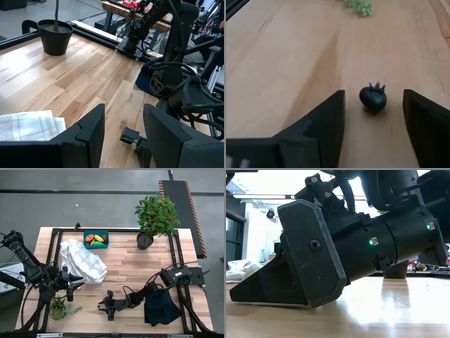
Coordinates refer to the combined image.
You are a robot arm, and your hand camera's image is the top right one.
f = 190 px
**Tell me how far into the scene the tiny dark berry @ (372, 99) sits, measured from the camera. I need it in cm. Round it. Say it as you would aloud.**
Ten centimetres

